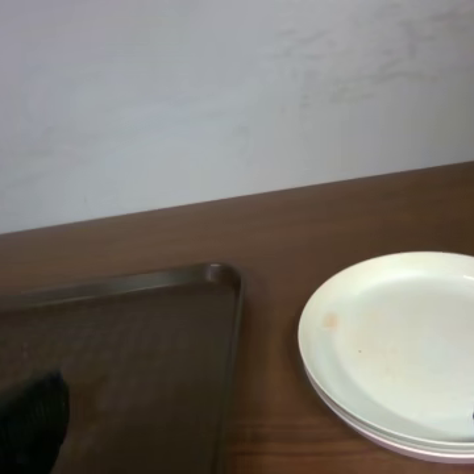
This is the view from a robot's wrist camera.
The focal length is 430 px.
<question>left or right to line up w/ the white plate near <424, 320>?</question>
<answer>right</answer>
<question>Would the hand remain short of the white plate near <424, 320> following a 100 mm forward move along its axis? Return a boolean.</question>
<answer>true</answer>
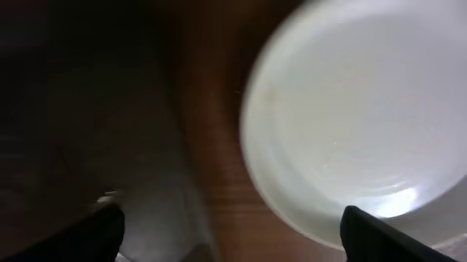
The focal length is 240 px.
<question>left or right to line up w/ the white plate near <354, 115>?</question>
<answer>right</answer>
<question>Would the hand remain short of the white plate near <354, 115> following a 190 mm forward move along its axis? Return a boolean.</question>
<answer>false</answer>
